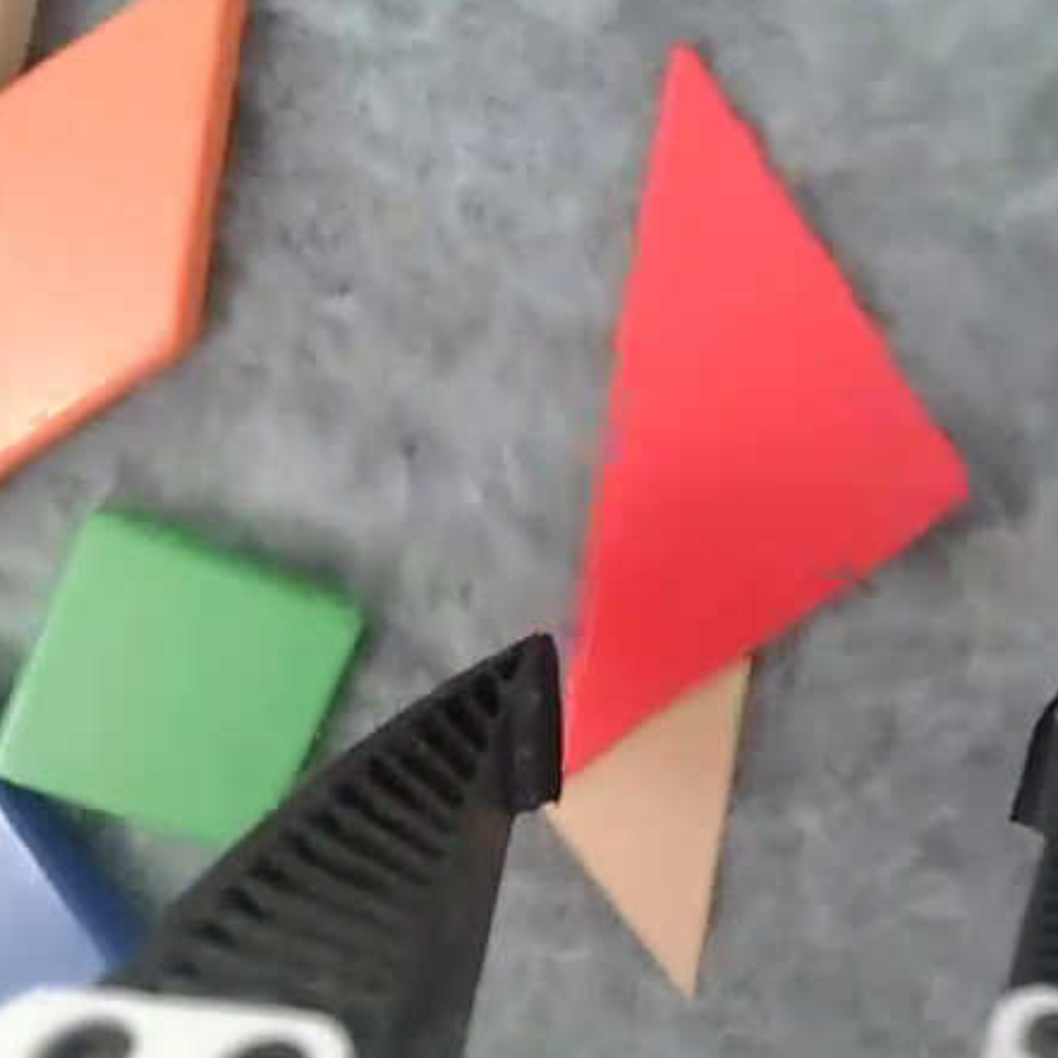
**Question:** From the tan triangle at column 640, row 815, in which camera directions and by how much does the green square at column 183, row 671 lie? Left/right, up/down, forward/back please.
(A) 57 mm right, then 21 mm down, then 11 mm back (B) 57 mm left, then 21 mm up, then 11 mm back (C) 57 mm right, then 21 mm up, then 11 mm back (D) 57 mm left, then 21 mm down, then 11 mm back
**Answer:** B

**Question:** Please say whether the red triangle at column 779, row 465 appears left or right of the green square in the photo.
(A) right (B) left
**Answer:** A

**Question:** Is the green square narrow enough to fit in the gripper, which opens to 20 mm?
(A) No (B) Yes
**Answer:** A

